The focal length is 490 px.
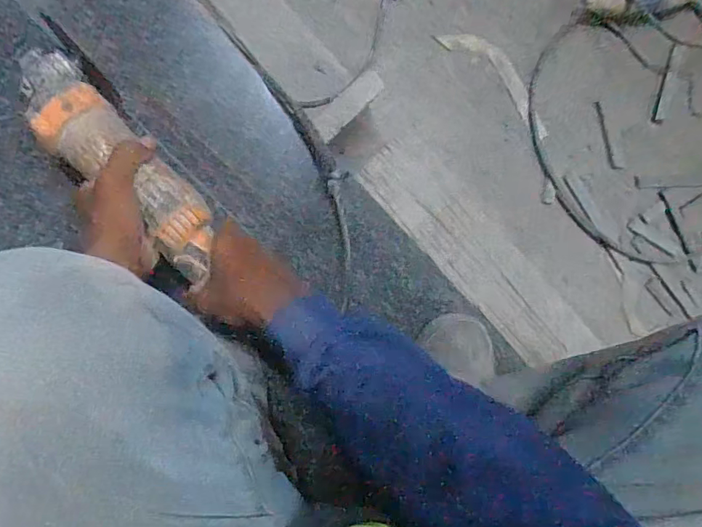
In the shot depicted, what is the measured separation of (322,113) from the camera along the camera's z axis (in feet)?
1.963

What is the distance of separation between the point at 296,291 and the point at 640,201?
1.914 ft

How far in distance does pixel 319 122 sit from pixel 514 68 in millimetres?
350

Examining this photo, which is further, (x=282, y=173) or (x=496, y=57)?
(x=496, y=57)

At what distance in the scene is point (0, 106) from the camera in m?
0.527

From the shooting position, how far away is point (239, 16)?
27.82 inches

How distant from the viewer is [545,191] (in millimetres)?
765

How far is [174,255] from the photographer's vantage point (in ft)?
1.484

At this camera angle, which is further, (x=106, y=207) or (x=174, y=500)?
(x=106, y=207)

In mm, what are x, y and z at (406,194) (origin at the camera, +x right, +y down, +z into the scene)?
(70, -87, 615)

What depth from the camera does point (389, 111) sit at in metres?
0.740

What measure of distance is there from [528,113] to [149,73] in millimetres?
539

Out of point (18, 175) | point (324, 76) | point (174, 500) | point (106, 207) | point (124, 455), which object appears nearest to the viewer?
point (124, 455)

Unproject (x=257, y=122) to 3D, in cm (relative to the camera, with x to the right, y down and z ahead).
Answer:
(-11.0, -16.7, 57.4)

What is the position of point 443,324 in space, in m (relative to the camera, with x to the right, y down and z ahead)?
(0.113, 0.074, 0.593)

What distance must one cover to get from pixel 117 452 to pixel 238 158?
17.30 inches

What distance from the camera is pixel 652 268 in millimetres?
801

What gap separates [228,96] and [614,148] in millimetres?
593

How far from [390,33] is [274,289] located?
0.418m

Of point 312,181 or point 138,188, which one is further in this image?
point 312,181

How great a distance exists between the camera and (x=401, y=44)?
0.725 metres

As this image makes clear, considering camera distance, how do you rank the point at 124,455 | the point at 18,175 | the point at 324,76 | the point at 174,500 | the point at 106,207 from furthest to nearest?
the point at 324,76, the point at 18,175, the point at 106,207, the point at 174,500, the point at 124,455

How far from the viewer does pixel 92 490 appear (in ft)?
0.580
